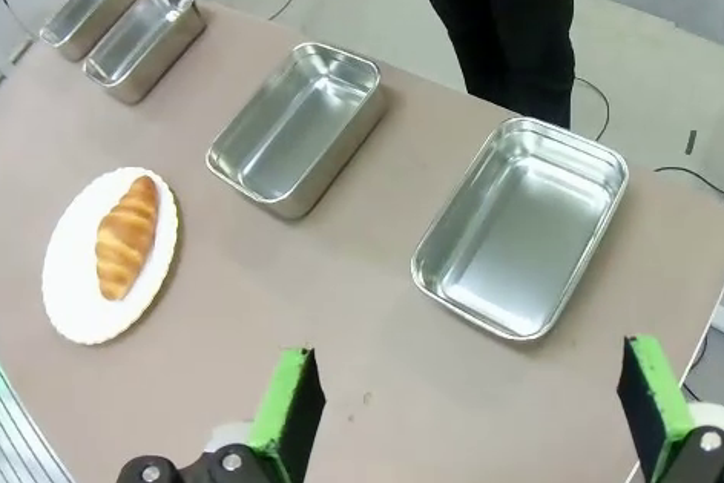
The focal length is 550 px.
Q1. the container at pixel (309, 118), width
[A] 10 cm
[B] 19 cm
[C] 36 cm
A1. [B]

